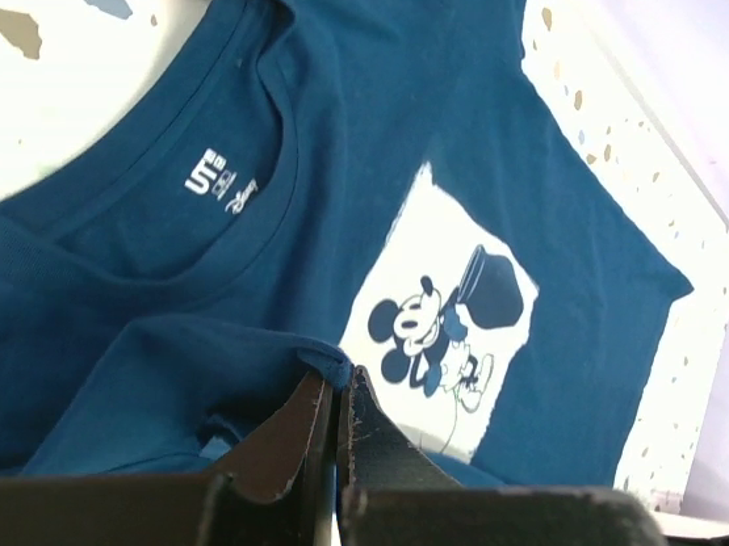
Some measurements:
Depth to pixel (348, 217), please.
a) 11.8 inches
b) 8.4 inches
a
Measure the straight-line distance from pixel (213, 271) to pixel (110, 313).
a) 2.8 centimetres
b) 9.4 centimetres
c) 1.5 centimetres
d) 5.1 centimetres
d
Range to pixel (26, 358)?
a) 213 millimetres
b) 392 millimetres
a
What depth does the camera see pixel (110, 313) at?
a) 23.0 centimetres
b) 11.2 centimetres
a
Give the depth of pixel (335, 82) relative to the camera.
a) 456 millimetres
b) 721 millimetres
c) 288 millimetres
c
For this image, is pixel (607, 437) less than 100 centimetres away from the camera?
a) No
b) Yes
b
